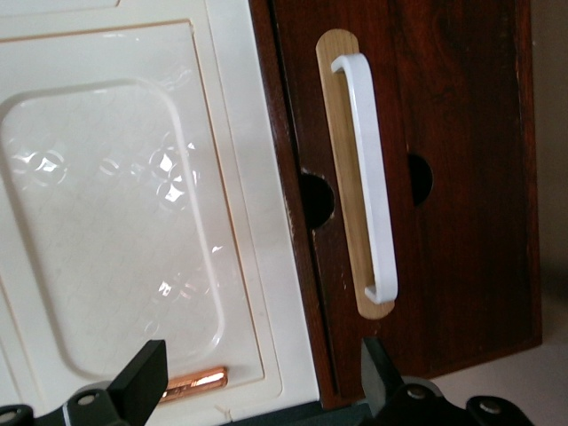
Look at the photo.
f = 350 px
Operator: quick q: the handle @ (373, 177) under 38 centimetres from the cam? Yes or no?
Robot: yes
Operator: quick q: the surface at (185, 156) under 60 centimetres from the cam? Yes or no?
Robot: yes
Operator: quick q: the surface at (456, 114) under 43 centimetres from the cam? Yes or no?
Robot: yes
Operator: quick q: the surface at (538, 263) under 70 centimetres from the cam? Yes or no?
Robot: yes
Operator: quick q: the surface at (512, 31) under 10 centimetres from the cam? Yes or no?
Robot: no
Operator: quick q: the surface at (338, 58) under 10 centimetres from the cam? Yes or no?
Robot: no
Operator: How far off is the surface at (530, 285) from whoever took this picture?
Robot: 29.7 centimetres
